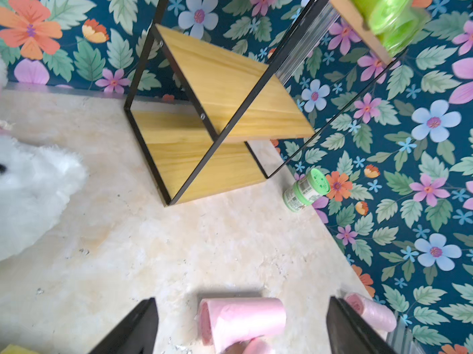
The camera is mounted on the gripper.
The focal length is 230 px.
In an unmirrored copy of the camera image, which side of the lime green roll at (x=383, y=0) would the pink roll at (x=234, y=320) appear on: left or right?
left
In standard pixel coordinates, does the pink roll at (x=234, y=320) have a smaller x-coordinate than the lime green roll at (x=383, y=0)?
yes
